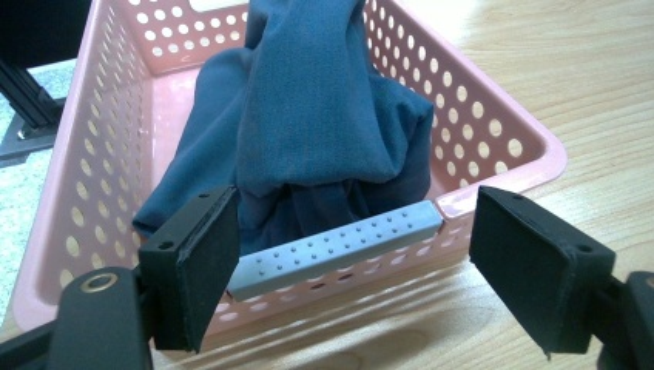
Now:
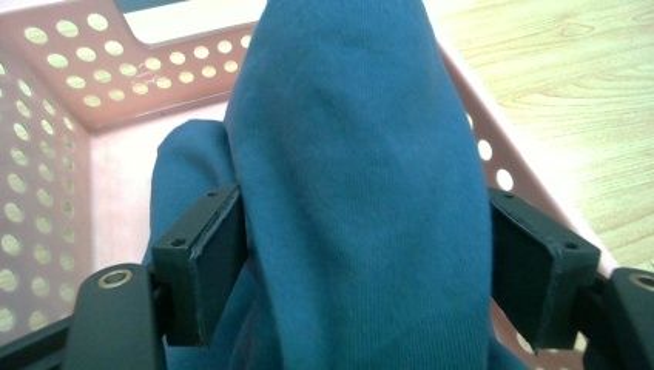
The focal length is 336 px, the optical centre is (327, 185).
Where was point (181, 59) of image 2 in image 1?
[217, 24]
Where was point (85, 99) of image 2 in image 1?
[153, 50]
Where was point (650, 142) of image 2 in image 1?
[547, 72]
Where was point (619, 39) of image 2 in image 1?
[529, 19]
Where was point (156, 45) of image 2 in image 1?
[203, 12]
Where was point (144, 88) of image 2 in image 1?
[191, 45]
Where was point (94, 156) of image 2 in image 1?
[155, 88]
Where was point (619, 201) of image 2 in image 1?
[522, 102]
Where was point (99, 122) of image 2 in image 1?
[159, 69]
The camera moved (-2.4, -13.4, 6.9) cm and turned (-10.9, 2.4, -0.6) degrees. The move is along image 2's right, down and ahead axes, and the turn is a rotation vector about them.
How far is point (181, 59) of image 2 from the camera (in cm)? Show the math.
Same point in image 1: (217, 24)
Lens distortion: small
With the camera's turn undone = (217, 24) rotated by (10.9, -2.4, 0.6) degrees = (189, -69)
Parallax in y = -69 - 59 = -128 px
Pixels from centre = -69 - 185 = -254 px
Depth = (focal length * move down - pixels from centre * move ahead) / parallax = (336 * (-13.4) - (-254) * 6.9) / (-128) = (-4502.4 - (-1752.6)) / (-128) = -2749.8 / (-128) = 21.5 cm
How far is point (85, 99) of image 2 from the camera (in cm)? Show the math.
Same point in image 1: (153, 50)
Lens distortion: small
With the camera's turn undone = (153, 50) rotated by (10.9, -2.4, 0.6) degrees = (117, -38)
Parallax in y = -38 - 99 = -137 px
Pixels from centre = -38 - 185 = -223 px
Depth = (focal length * move down - pixels from centre * move ahead) / parallax = (336 * (-13.4) - (-223) * 6.9) / (-137) = (-4502.4 - (-1538.7)) / (-137) = -2963.7 / (-137) = 21.6 cm
